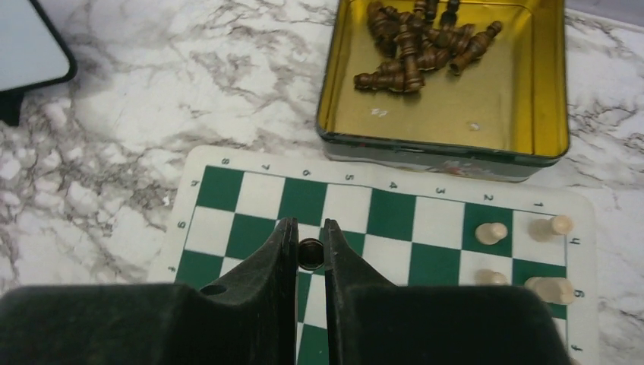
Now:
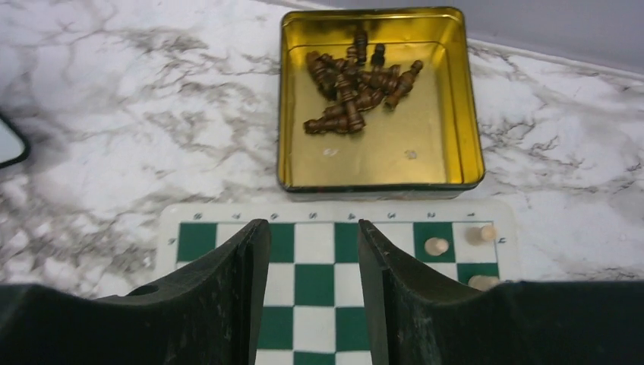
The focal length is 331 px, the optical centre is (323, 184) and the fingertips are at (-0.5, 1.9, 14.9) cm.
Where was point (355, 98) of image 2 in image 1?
[416, 54]
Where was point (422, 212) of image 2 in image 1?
[478, 193]
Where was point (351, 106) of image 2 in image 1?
[412, 61]
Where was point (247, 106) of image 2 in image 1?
[296, 54]
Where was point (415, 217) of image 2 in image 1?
[468, 196]
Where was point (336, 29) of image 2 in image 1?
out of view
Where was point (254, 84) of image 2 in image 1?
[307, 34]
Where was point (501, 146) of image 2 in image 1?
[588, 131]
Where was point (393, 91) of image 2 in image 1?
[462, 52]
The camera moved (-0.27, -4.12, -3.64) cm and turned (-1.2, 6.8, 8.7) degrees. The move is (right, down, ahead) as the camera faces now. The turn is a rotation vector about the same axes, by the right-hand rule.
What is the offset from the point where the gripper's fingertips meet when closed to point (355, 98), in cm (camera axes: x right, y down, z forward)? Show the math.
In image 1: (416, 54)
Lens distortion: small
With the camera's turn undone = (416, 54) rotated by (1.2, -6.8, -8.7) degrees = (355, 39)
Parallax in y = 39 - 98 = -59 px
Pixels from centre = 39 - 184 = -145 px
Depth = (focal length * move down - pixels from centre * move ahead) / parallax = (331 * (-4.12) - (-145) * (-3.64)) / (-59) = (-1363.72 - 527.8) / (-59) = -1891.52 / (-59) = 32.1 cm
Right of the camera = (x - centre x) * depth / focal length = (355 - 323) * 32.1 / 331 = 3.1 cm
Down from the camera = (y - centre y) * depth / focal length = (98 - 184) * 32.1 / 331 = -8.3 cm
Offset = (right, down, depth) - fingertips = (3.1, -8.3, 32.1) - (-0.5, 1.9, 14.9) = (3.6, -10.2, 17.2) cm
Would the fingertips close on that exact spot? no
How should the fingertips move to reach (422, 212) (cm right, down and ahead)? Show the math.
In image 1: (478, 193)
Lens distortion: small
With the camera's turn undone = (478, 193) rotated by (1.2, -6.8, -8.7) degrees = (432, 166)
Parallax in y = 166 - 212 = -46 px
Pixels from centre = 166 - 184 = -18 px
Depth = (focal length * move down - pixels from centre * move ahead) / parallax = (331 * (-4.12) - (-18) * (-3.64)) / (-46) = (-1363.72 - 65.52) / (-46) = -1429.24 / (-46) = 31.1 cm
Right of the camera = (x - centre x) * depth / focal length = (422 - 323) * 31.1 / 331 = 9.3 cm
Down from the camera = (y - centre y) * depth / focal length = (212 - 184) * 31.1 / 331 = 2.6 cm
Offset = (right, down, depth) - fingertips = (9.3, 2.6, 31.1) - (-0.5, 1.9, 14.9) = (9.8, 0.7, 16.2) cm
Would the fingertips close on that exact spot? no
